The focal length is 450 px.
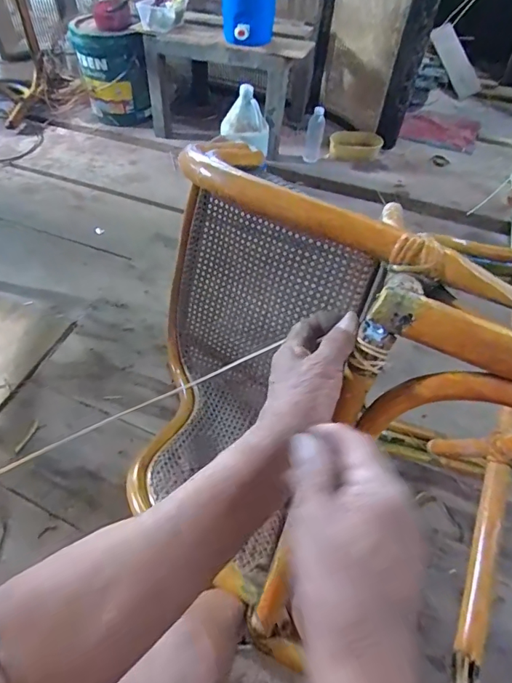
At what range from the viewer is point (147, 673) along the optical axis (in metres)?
0.382

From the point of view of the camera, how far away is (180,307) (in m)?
1.021

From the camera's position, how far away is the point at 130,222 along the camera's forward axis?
1.352 metres

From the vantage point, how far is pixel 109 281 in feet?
4.019

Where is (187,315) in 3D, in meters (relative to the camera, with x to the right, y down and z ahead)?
(-0.156, -0.060, 1.008)

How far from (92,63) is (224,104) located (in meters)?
0.540

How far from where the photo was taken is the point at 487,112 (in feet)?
6.357

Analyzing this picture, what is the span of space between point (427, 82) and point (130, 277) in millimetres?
1615

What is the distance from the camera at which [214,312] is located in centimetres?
96.9

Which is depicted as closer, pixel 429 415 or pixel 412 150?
pixel 429 415

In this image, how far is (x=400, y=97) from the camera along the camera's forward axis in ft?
5.237

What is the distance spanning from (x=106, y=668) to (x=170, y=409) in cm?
70.4

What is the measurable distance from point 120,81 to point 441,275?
1602 mm

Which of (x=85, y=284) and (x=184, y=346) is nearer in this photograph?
(x=184, y=346)

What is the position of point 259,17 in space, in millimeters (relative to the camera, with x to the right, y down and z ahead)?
(10, -1000, 1332)

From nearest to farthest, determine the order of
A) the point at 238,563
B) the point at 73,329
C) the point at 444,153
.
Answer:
the point at 238,563, the point at 73,329, the point at 444,153

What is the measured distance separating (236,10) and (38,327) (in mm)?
1090

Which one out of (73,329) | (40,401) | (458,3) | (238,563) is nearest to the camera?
(238,563)

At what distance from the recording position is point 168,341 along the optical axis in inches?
41.68

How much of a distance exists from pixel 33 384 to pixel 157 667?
77.6 cm

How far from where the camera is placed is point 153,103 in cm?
162.3

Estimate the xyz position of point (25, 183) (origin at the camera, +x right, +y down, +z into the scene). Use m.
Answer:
(-0.809, -0.555, 1.505)

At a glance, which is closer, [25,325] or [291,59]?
[25,325]
